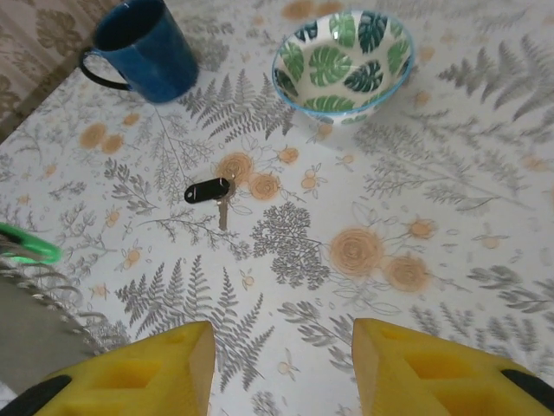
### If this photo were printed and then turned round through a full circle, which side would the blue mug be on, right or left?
left

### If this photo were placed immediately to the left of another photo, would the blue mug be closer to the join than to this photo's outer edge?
no

